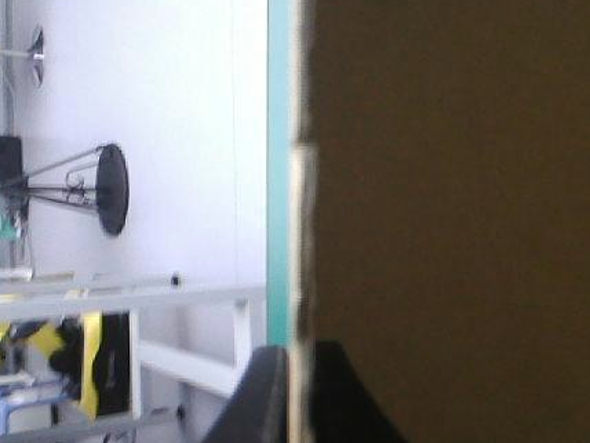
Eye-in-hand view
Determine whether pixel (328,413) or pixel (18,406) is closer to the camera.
pixel (328,413)
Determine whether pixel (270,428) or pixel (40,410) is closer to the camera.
pixel (270,428)
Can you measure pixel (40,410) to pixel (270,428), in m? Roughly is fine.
approx. 3.7 m
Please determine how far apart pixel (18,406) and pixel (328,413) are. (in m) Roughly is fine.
approx. 3.6 m
